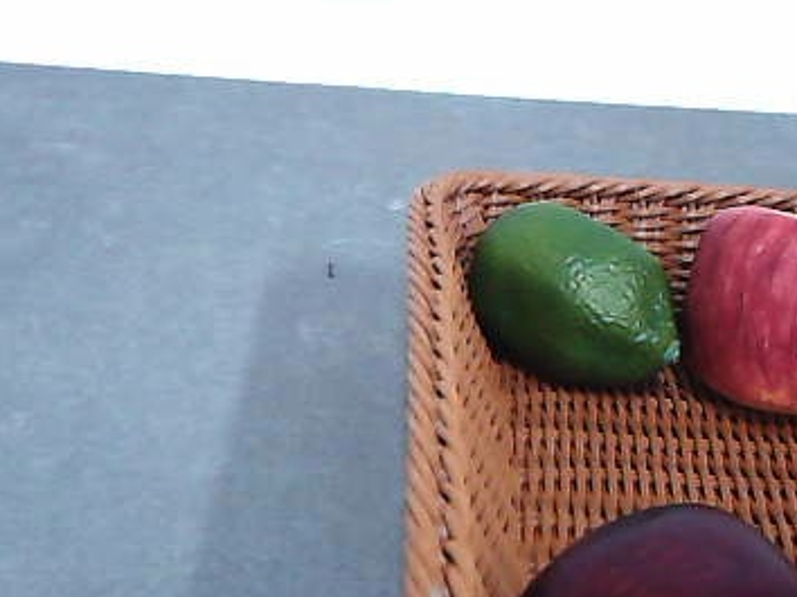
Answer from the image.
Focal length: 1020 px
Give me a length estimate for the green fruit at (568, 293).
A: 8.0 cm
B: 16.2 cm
A: 8.0 cm
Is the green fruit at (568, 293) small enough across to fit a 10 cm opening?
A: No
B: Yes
B: Yes
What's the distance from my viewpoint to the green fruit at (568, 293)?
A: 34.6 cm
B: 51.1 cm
A: 34.6 cm
